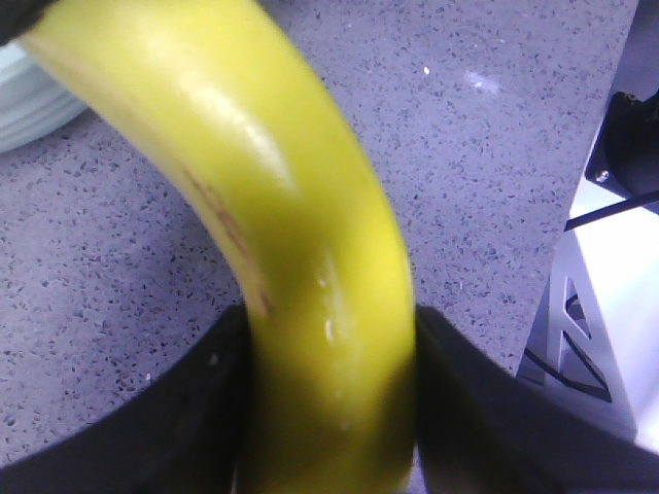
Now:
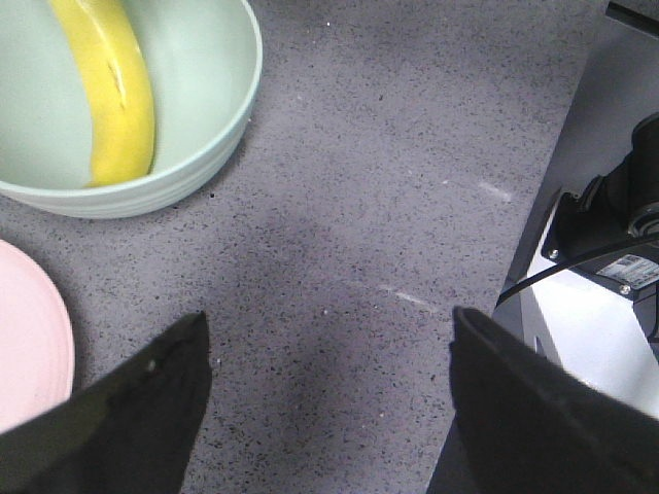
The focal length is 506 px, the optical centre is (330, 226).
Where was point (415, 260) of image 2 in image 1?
[437, 208]
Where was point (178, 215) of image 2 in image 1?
[71, 150]
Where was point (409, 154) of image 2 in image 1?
[424, 43]
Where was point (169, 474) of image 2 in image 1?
on the gripper
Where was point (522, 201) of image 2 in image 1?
[588, 110]
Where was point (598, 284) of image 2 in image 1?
[654, 212]
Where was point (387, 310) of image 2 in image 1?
hidden
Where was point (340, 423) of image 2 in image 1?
hidden
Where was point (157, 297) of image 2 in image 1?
[45, 284]
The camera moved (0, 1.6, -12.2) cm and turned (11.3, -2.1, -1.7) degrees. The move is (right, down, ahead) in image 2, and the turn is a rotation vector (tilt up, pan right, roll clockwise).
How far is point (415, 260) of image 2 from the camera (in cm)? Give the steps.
Match in image 1: (437, 208)
Lens distortion: small
Without the rotation = (437, 208) rotated by (-11.3, 2.1, 1.7) degrees = (457, 312)
Parallax in y = 312 − 260 = 52 px
Pixels from centre = 312 − 226 = 86 px
Depth = (focal length × move down − pixels from centre × move ahead) ÷ parallax = (506 × 1.6 − 86 × (-12.2)) ÷ 52 = (809.6 − (-1049.2)) ÷ 52 = 1858.8 ÷ 52 = 35.7 cm
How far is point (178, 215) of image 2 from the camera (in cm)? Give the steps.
Match in image 1: (71, 150)
Lens distortion: small
Without the rotation = (71, 150) rotated by (-11.3, 2.1, 1.7) degrees = (98, 244)
Parallax in x = 98 − 178 = -80 px
Pixels from centre = 98 − 330 = -232 px
Depth = (focal length × move right − pixels from centre × move ahead) ÷ parallax = (506 × 0 − (-232) × (-12.2)) ÷ (-80) = (0 − 2830.4) ÷ (-80) = -2830.4 ÷ (-80) = 35.4 cm
